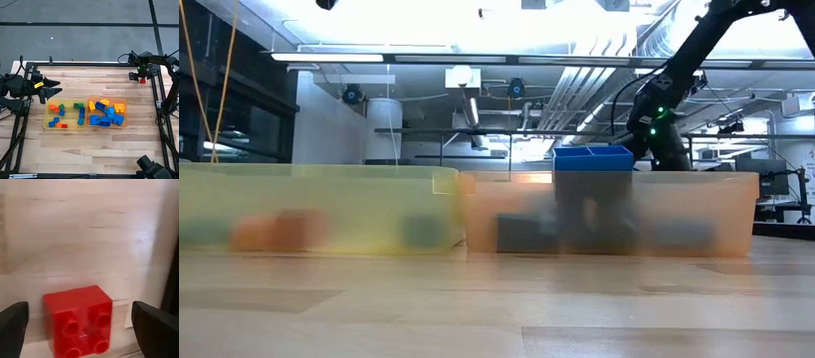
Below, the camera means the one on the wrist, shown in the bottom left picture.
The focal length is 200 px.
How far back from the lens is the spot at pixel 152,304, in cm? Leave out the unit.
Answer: 14.9
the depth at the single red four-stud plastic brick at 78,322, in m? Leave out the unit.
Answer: 0.098
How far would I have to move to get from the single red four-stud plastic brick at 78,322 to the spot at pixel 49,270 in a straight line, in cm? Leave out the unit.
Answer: 3.2
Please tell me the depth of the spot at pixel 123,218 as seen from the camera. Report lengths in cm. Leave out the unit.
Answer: 11.7
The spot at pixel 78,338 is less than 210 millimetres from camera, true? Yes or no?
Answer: yes
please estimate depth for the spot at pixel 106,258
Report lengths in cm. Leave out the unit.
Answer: 12.1
